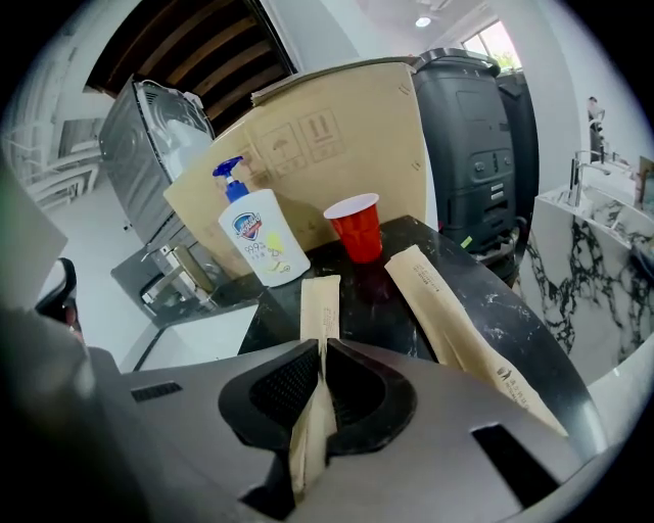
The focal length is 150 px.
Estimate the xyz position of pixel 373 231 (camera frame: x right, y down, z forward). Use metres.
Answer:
(0.058, -0.037, 0.184)

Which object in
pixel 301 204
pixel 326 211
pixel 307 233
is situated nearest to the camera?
pixel 326 211

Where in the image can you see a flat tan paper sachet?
(318, 302)

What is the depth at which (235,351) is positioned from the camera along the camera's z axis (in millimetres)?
170

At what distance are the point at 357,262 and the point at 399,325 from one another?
110 millimetres

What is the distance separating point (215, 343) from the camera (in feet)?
0.653

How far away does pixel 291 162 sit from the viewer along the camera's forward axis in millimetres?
209

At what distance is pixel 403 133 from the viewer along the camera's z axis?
0.603ft

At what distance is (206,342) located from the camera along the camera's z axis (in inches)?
8.20

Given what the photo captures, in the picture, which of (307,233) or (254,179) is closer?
(254,179)

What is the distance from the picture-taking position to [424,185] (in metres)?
0.242

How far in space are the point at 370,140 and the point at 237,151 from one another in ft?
0.673

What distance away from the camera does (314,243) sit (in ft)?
1.009

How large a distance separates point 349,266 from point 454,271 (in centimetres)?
13.0

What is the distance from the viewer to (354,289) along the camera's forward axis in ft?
0.583

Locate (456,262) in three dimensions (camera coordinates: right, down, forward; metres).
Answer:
(0.141, 0.000, 0.139)

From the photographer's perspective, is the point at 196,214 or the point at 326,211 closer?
the point at 326,211

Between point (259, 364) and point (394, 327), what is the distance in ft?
0.351
